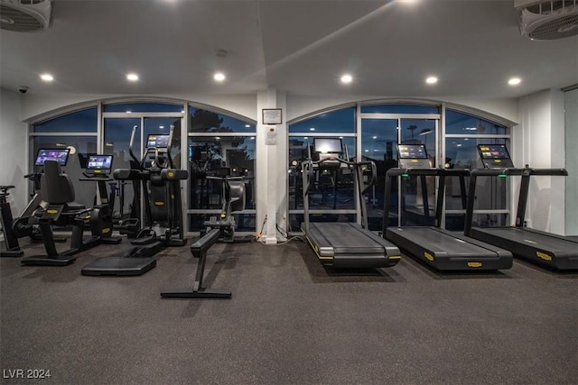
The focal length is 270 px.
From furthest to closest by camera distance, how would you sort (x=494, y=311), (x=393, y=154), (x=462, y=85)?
(x=393, y=154), (x=462, y=85), (x=494, y=311)

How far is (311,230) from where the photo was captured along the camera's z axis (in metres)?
4.30

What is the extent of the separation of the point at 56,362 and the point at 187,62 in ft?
12.1

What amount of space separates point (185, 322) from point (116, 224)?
3.65m

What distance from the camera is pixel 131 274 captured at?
3191 millimetres

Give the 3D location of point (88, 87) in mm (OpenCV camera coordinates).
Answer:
(-3660, -1925, 4828)

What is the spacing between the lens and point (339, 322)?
2.16 metres

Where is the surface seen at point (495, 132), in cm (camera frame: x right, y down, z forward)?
(453, -131, 582)

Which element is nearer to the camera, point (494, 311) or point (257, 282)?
point (494, 311)

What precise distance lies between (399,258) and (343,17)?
277 centimetres

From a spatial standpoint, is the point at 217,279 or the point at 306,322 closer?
the point at 306,322

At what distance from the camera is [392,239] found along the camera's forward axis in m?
4.65

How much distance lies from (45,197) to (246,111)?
3427 mm

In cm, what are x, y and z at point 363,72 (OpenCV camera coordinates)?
(119, -192, 423)

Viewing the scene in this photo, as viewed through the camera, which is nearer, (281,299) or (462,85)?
(281,299)

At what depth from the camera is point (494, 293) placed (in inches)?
108

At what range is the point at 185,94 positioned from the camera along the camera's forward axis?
17.3 feet

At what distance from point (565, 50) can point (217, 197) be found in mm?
6010

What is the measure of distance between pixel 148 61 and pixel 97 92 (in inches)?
84.3

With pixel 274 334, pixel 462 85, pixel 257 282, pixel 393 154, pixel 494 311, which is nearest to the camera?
pixel 274 334

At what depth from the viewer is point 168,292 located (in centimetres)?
260

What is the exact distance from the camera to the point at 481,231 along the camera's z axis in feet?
14.9

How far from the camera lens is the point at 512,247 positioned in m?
3.92
